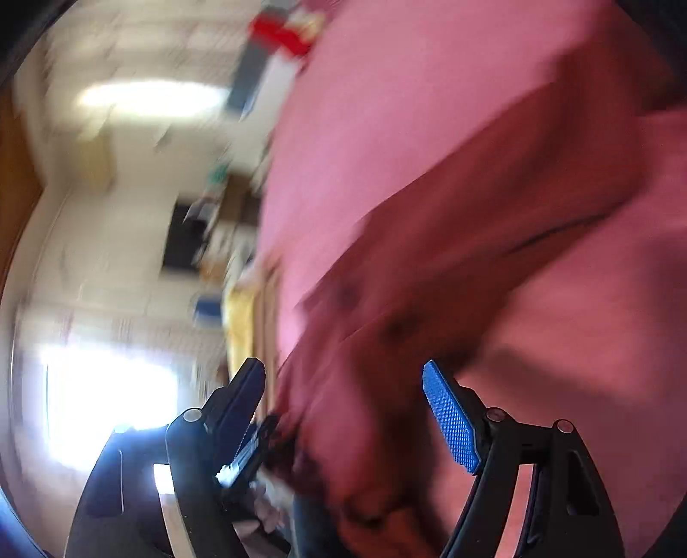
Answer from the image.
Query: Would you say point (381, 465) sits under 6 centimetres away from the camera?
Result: nope
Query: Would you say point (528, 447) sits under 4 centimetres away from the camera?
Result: nope
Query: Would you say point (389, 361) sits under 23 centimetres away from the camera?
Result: yep
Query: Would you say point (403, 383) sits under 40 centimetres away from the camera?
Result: yep
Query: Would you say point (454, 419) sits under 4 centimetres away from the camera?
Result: nope
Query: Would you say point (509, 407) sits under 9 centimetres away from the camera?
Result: nope
